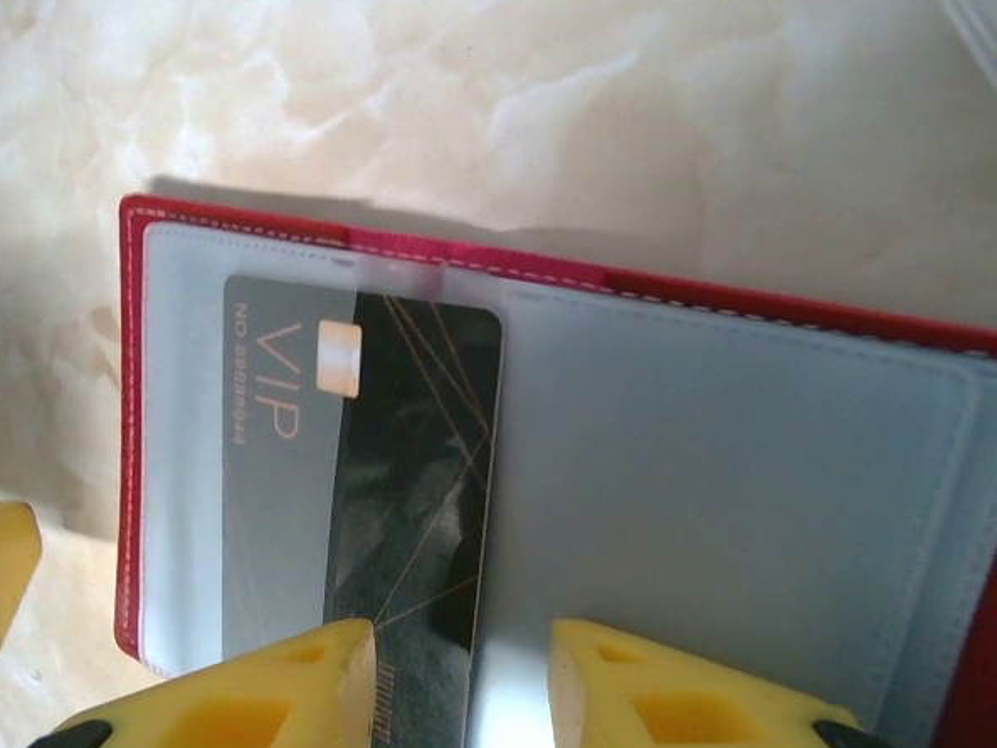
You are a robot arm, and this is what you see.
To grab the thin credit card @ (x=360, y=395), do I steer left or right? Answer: left
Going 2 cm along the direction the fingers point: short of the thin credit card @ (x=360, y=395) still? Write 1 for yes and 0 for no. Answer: 1
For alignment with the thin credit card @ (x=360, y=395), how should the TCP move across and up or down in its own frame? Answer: left 1.7 cm and up 2.6 cm
